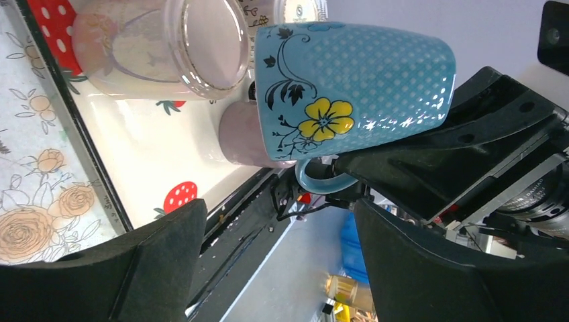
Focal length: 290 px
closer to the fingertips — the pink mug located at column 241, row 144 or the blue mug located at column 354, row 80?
The blue mug.

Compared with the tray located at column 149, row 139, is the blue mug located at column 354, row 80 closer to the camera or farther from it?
Closer.

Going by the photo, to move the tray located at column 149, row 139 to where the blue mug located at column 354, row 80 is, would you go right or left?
Right.

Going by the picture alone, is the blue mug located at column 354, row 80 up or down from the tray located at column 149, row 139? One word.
Up.

